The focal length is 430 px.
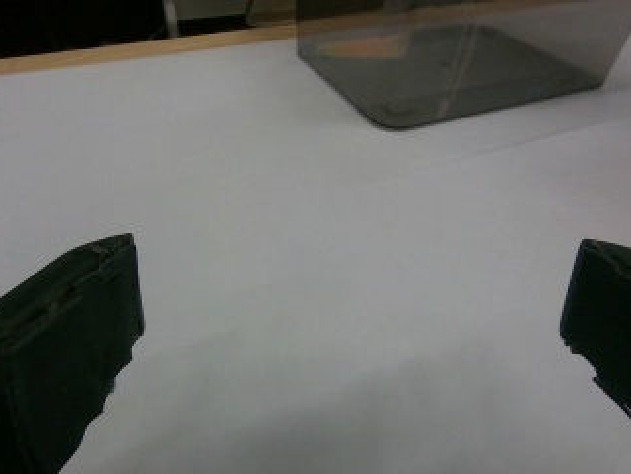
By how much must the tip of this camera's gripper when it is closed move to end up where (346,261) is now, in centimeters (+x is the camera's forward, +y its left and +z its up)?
(9.2, -0.6, -0.4)

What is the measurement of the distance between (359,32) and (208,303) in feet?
0.670

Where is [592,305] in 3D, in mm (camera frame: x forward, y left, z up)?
(77, -50, -12)

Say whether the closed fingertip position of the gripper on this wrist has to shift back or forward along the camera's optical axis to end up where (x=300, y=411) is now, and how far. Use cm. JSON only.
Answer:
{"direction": "forward", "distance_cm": 3.9}

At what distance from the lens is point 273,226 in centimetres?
22.2

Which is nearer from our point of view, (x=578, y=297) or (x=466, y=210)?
(x=578, y=297)

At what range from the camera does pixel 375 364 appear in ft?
0.549

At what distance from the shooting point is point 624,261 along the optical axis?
0.239 ft

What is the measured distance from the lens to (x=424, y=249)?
213 mm

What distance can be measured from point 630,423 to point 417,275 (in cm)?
9.5

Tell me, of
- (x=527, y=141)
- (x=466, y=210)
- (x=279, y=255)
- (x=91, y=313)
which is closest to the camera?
(x=91, y=313)

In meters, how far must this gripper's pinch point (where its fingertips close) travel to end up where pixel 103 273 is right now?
0.061

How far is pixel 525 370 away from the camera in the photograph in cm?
16.8

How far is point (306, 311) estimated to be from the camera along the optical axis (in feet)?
0.606

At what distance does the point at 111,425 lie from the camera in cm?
14.6

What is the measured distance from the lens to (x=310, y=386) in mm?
160

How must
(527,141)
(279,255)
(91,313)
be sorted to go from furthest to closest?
(527,141)
(279,255)
(91,313)

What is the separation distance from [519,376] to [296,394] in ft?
0.284

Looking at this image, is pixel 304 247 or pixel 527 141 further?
pixel 527 141

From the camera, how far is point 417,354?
17.1 centimetres

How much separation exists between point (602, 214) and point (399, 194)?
0.113 metres

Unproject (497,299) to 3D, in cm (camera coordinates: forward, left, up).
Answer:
(19.2, -8.2, -2.8)

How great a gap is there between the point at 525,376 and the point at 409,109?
18.3 centimetres

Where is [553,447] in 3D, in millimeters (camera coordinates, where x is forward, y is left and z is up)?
(147, -82, -72)

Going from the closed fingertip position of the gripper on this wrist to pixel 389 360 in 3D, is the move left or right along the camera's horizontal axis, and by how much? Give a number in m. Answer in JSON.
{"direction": "right", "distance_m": 0.021}

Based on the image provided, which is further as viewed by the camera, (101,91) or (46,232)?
(101,91)

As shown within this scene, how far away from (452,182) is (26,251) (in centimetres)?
23.0
